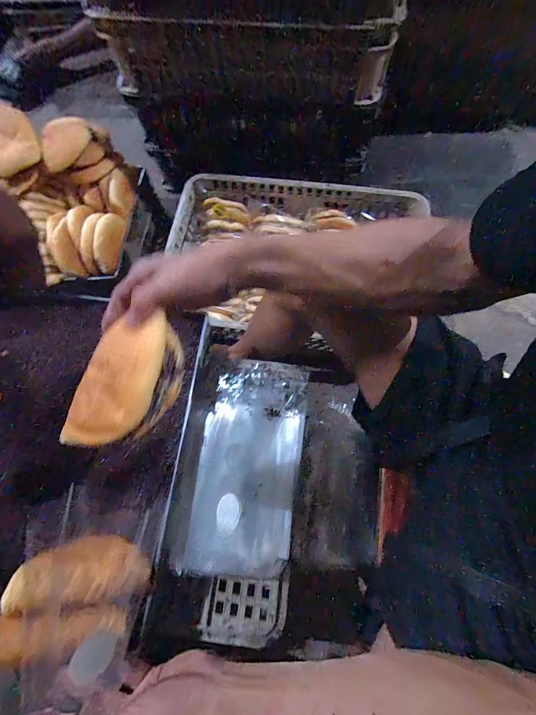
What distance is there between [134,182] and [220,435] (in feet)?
2.427

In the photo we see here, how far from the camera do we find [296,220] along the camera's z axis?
0.853 metres

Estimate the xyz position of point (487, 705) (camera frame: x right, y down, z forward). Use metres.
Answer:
(0.147, 0.232, 0.201)

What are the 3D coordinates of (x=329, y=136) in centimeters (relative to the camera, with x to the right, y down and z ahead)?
(14.9, -52.4, 74.1)

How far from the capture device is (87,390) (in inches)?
10.66

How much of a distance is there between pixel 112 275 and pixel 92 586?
2.049ft

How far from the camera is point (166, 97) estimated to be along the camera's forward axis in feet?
2.502

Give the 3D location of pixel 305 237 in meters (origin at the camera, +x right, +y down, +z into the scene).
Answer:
(0.100, -0.310, 0.803)

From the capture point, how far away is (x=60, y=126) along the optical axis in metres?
0.689

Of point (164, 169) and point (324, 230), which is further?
point (164, 169)

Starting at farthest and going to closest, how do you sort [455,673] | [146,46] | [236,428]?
[146,46], [236,428], [455,673]

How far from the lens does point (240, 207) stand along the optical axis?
853mm

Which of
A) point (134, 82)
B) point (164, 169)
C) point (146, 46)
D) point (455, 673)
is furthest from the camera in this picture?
point (164, 169)

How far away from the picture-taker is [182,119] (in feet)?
2.662

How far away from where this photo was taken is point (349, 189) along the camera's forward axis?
2.631ft

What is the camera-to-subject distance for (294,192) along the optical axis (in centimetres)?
82.9

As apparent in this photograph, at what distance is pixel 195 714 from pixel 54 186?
0.993m

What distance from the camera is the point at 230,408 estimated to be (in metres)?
0.481

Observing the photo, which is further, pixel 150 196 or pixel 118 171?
pixel 150 196

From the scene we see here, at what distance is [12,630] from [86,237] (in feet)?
2.255

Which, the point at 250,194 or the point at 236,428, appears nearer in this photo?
the point at 236,428

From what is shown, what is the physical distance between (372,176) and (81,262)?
28.36 inches

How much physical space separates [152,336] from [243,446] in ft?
0.833
